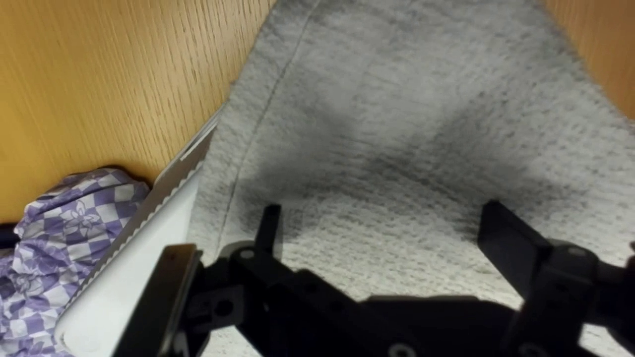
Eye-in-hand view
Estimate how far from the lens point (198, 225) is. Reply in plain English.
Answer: 0.157 m, roughly.
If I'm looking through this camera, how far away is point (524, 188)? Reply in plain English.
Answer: That's 0.139 m.
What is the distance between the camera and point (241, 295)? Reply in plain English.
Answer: Estimated at 0.113 m.
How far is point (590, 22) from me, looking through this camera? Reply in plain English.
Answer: Somewhere near 0.260 m.
